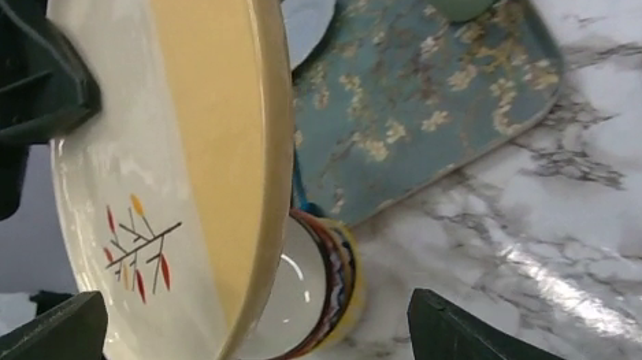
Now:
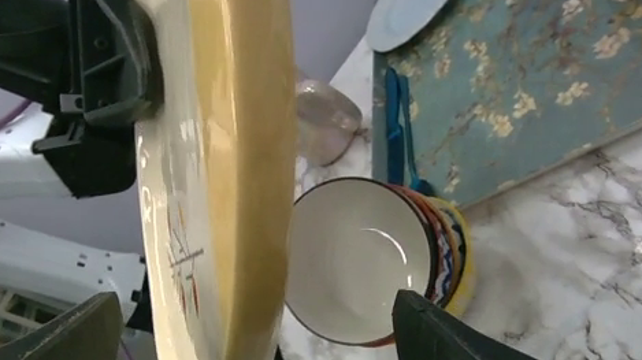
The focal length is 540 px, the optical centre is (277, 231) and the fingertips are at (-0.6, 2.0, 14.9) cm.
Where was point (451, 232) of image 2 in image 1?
[341, 248]
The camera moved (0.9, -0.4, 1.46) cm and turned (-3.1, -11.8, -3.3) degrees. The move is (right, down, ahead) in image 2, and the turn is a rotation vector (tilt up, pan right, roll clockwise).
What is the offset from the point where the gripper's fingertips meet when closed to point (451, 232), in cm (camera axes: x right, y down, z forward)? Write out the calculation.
In image 1: (341, 248)
Lens distortion: small
Corrected for the turn = (341, 248) rotated by (3.1, 11.8, 3.3) degrees = (458, 226)
Shift in x = 458 − 451 = 7 px, too small to triangulate
Estimated depth ≈ 36.4 cm
Right of the camera = (x − centre x) × depth / focal length = (451 − 277) × 36.4 / 540 = 11.7 cm
Down from the camera = (y − centre y) × depth / focal length = (232 − 231) × 36.4 / 540 = 0.1 cm
From the fingertips = (right, down, depth) − fingertips = (11.7, 0.1, 36.4) − (-0.6, 2.0, 14.9) = (12.3, -1.9, 21.5) cm
Between the fingers? no
